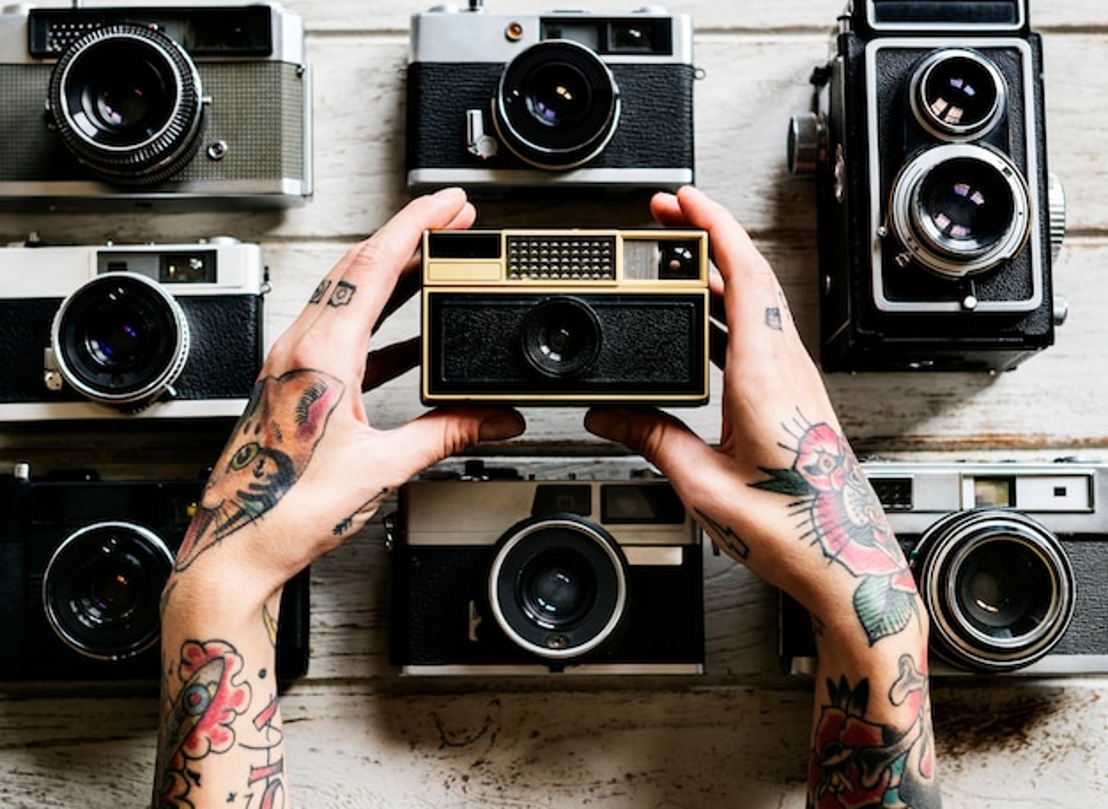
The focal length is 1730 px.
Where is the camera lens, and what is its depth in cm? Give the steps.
Location: (993, 588)
Endpoints: (951, 516), (1034, 661)
Span in pixels = sqrt((1034 - 951)^2 + (661 - 516)^2) = 167 px
Actual span ≈ 6.6 cm
Depth = focal length * actual span / span in pixels = 1730 * 6.6 / 167 = 68.4 cm
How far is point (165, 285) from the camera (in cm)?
70.5
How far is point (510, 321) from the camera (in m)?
0.637
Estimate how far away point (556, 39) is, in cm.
71.0
